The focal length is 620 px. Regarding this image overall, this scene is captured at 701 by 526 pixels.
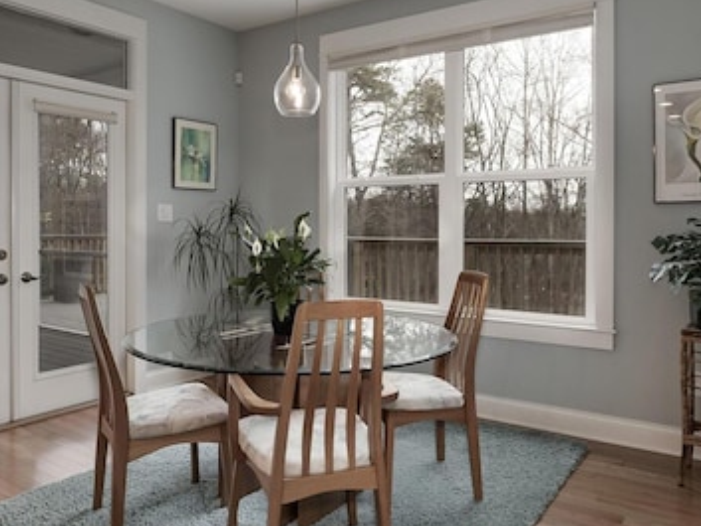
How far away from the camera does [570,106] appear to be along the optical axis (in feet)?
11.9

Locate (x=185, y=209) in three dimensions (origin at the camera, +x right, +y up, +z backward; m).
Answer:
(-1.25, 0.41, -4.67)

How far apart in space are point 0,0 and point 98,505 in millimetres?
2808

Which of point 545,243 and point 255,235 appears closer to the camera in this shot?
point 545,243

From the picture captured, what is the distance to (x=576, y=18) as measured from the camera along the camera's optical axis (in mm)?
3481

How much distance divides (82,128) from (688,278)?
358cm

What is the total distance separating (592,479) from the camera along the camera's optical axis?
303 centimetres

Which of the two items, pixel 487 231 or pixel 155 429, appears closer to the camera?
pixel 155 429

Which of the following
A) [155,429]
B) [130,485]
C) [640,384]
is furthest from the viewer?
[640,384]

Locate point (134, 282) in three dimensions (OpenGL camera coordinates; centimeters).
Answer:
(-150, -13, -430)

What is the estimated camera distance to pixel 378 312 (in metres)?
2.02

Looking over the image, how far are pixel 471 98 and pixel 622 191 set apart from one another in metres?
1.11

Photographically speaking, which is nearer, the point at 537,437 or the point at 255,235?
the point at 537,437

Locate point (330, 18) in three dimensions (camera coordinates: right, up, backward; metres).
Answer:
(-0.15, 1.79, -4.44)

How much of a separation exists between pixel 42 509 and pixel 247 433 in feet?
3.56

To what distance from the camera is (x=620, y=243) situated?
11.3 ft

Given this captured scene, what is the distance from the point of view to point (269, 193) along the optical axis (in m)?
4.90

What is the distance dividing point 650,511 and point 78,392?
331cm

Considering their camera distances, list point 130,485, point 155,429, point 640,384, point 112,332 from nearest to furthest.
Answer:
point 155,429
point 130,485
point 640,384
point 112,332

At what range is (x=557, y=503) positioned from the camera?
279 cm

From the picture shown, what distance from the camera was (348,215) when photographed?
4565 mm

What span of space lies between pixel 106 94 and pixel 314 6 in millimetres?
1604

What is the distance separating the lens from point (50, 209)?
3837mm
